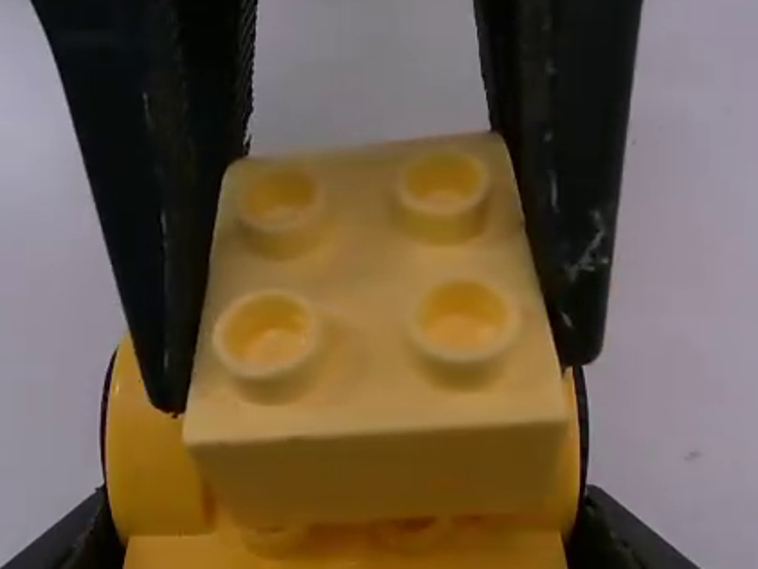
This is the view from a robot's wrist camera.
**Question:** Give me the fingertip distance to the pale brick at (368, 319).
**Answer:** 4.1 cm away.

